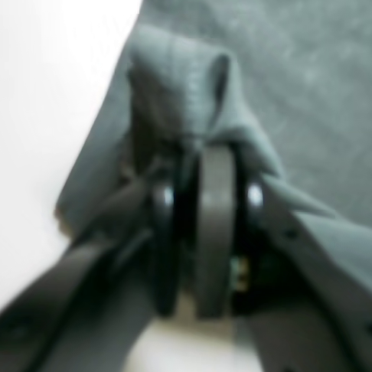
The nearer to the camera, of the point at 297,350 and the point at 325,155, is the point at 297,350.
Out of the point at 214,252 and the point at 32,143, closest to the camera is the point at 214,252.
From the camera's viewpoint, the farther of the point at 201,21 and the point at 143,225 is the point at 201,21.
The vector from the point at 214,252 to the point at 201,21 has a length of 0.125 m.
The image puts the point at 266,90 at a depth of 0.185 m.
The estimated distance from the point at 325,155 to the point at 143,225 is 0.121 m.
